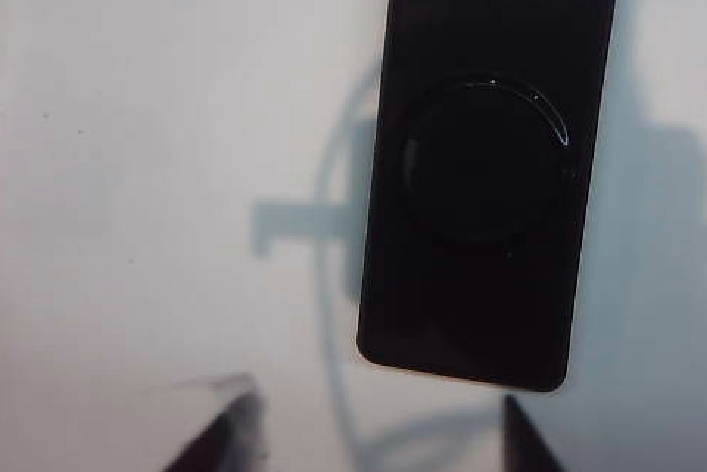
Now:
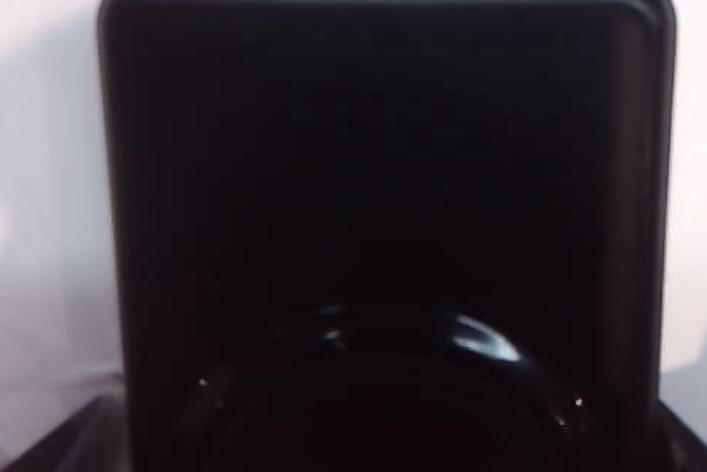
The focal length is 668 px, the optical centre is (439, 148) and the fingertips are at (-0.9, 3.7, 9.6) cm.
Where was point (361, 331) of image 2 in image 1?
[479, 80]
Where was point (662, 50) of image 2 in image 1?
out of view
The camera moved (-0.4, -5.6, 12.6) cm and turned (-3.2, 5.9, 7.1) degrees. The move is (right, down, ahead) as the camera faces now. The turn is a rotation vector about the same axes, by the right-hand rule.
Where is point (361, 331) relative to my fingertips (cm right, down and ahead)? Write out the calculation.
Match in image 1: (479, 80)
Lens distortion: small
Corrected for the turn = (479, 80) rotated by (3.2, -5.9, -7.1) degrees = (399, 42)
Shift in y = 42 − 331 = -289 px
Pixels from centre = 42 − 148 = -106 px
Depth = (focal length × move down − pixels from centre × move ahead) ÷ shift = (668 × (-5.6) − (-106) × 12.6) ÷ (-289) = (-3740.8 − (-1335.6)) ÷ (-289) = -2405.2 ÷ (-289) = 8.3 cm
Right of the camera = (x − centre x) × depth ÷ focal length = (361 − 439) × 8.3 ÷ 668 = -1.0 cm
Down from the camera = (y − centre y) × depth ÷ focal length = (331 − 148) × 8.3 ÷ 668 = 2.3 cm
From the fingertips = (right, down, depth) − fingertips = (-1.0, 2.3, 8.3) − (-0.9, 3.7, 9.6) = (-0.1, -1.4, -1.3) cm
Between the fingers? no
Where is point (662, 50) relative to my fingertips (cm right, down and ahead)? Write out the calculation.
Match in image 1: out of view, so can't triangulate
Estimated depth ≈ 8.3 cm
Right of the camera = (x − centre x) × depth ÷ focal length = (662 − 439) × 8.3 ÷ 668 = 2.8 cm
Down from the camera = (y − centre y) × depth ÷ focal length = (50 − 148) × 8.3 ÷ 668 = -1.2 cm
From the fingertips = (right, down, depth) − fingertips = (2.8, -1.2, 8.3) − (-0.9, 3.7, 9.6) = (3.7, -4.9, -1.3) cm
Between the fingers? no
